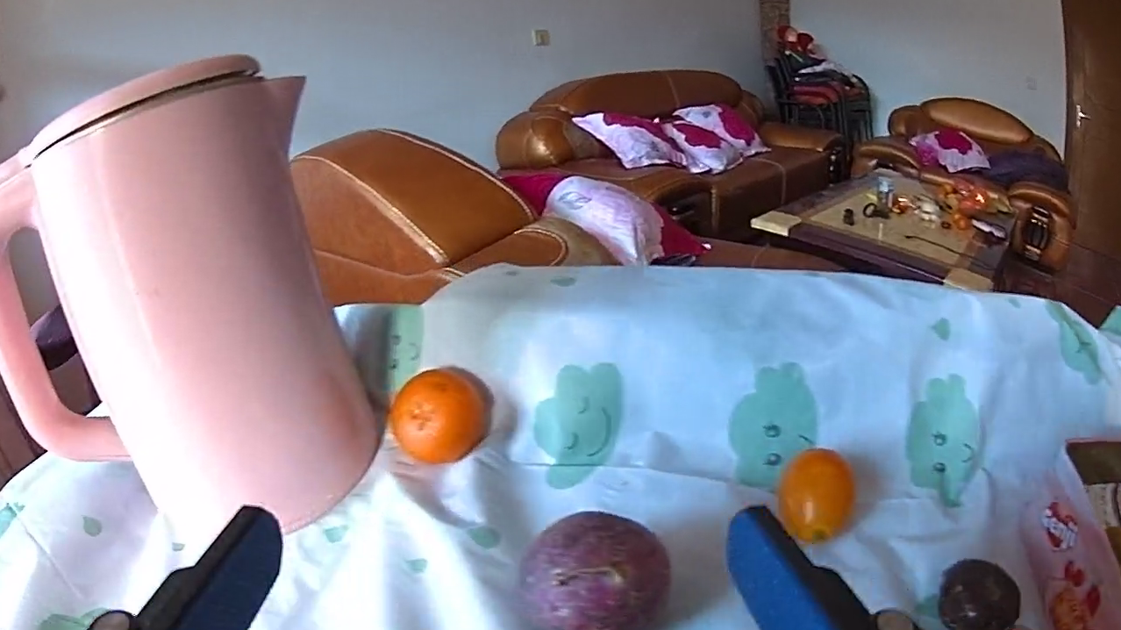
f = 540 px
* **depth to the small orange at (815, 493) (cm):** 18.1
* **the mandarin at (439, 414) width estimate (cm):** 5.2
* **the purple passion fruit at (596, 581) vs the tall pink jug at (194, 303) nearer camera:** purple passion fruit
